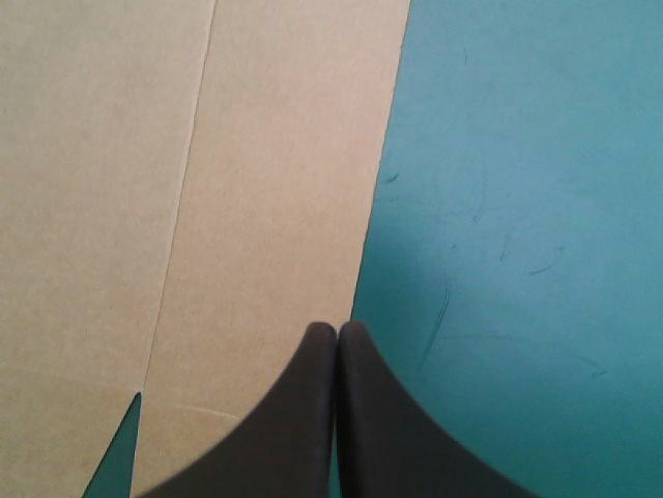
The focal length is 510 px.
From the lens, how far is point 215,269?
268mm

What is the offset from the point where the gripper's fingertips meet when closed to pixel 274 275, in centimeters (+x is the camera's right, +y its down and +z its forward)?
(-3.1, -0.6, 14.4)

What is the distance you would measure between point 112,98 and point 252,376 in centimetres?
16.4

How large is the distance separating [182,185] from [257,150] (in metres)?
0.043

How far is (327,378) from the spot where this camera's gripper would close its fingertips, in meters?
0.030

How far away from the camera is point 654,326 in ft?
0.820

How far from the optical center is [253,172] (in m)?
0.267

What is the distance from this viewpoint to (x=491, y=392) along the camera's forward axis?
0.843ft

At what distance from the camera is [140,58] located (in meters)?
0.272

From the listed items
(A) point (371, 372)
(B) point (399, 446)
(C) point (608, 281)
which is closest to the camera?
(B) point (399, 446)

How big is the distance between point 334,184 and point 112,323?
0.138 metres

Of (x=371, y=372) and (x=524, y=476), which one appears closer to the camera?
(x=371, y=372)

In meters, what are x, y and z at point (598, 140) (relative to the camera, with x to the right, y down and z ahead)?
(0.131, -0.041, 0.252)

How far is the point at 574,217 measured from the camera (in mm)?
253

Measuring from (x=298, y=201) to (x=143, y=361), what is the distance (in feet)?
0.386

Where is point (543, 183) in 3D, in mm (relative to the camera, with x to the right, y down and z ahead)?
(105, -21, 255)

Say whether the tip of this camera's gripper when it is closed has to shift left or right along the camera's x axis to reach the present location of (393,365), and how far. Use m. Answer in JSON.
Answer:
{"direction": "right", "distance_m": 0.031}

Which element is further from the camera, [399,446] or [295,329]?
[295,329]

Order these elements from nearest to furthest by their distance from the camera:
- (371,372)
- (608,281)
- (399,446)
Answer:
(399,446) < (371,372) < (608,281)

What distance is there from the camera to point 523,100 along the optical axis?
0.837 feet

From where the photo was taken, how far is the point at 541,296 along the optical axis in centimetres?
25.5

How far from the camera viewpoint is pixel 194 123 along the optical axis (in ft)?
0.885

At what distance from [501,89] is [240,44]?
0.443 ft

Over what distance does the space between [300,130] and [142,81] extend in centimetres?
8.8

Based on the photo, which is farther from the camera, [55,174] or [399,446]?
[55,174]

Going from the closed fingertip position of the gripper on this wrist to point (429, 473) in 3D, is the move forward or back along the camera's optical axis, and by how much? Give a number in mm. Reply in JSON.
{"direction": "back", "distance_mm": 58}

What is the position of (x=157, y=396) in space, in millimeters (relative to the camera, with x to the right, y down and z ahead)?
(-91, 90, 271)
